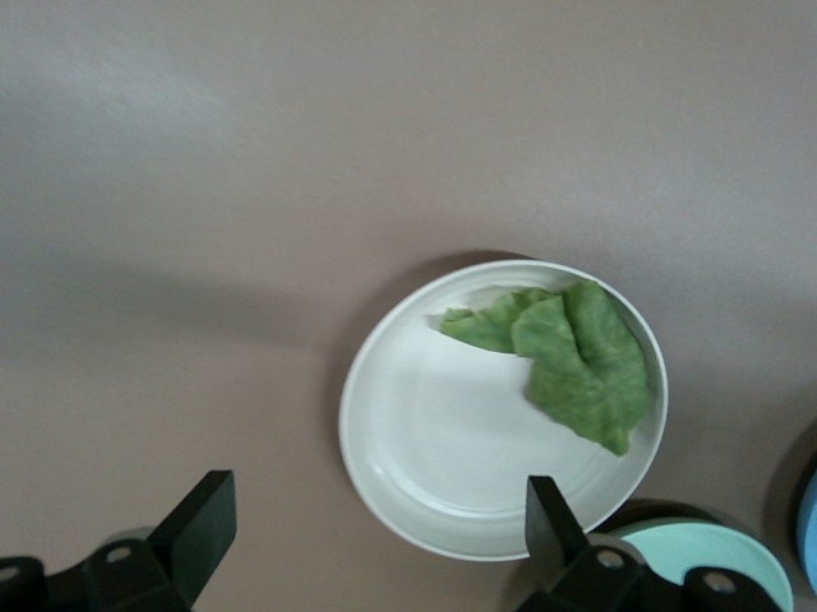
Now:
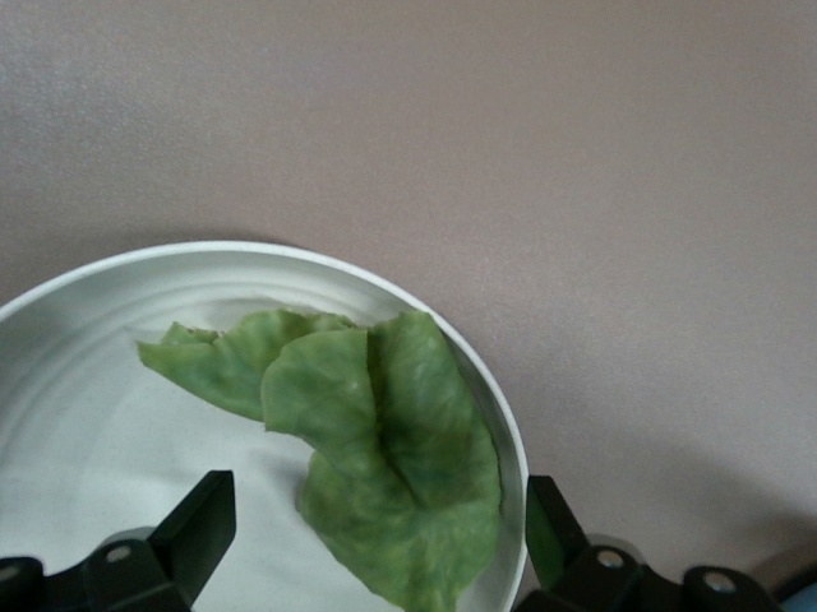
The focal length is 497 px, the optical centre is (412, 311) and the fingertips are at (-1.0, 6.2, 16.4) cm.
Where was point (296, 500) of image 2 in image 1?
[525, 392]
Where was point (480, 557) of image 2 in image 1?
[639, 411]
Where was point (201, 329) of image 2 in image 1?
[462, 309]
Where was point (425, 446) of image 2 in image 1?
[602, 352]
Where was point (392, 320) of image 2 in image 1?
[571, 286]
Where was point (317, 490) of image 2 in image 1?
[541, 384]
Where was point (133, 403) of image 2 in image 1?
[432, 353]
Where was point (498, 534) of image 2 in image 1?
[647, 396]
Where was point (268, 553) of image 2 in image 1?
[513, 423]
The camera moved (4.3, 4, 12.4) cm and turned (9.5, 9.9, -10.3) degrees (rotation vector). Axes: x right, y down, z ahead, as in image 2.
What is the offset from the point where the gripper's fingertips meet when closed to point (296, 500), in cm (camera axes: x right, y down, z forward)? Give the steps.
In image 1: (525, 392)
Lens distortion: small
With the camera's turn undone = (525, 392) rotated by (-9.5, -9.9, 10.3) degrees = (416, 489)
Disparity in x = 416 - 296 = 120 px
Pixels from centre = 416 - 412 = 4 px
Depth = (focal length * move right - pixels from centre * move ahead) / disparity = (497 * 4.3 - 4 * 12.4) / 120 = (2137.1 - 49.6) / 120 = 2087.5 / 120 = 17.4 cm
Right of the camera = (x - centre x) * depth / focal length = (296 - 412) * 17.4 / 497 = -4.1 cm
Down from the camera = (y - centre y) * depth / focal length = (500 - 311) * 17.4 / 497 = 6.6 cm
From the fingertips = (right, down, depth) - fingertips = (-4.1, 6.6, 17.4) - (-1.0, 6.2, 16.4) = (-3.1, 0.4, 1.0) cm
If I closed now, would that point be between the fingertips? maybe
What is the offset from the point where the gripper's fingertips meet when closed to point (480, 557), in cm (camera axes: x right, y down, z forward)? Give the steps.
In image 1: (639, 411)
Lens distortion: small
With the camera's turn undone = (639, 411) rotated by (-9.5, -9.9, 10.3) degrees = (523, 524)
Disparity in x = 523 - 480 = 43 px
Pixels from centre = 523 - 412 = 111 px
Depth = (focal length * move right - pixels from centre * move ahead) / disparity = (497 * 4.3 - 111 * 12.4) / 43 = (2137.1 - 1376.4) / 43 = 760.7 / 43 = 17.7 cm
Right of the camera = (x - centre x) * depth / focal length = (480 - 412) * 17.7 / 497 = 2.4 cm
Down from the camera = (y - centre y) * depth / focal length = (557 - 311) * 17.7 / 497 = 8.8 cm
From the fingertips = (right, down, depth) - fingertips = (2.4, 8.8, 17.7) - (-1.0, 6.2, 16.4) = (3.4, 2.6, 1.3) cm
If I closed now, would that point be between the fingertips? no
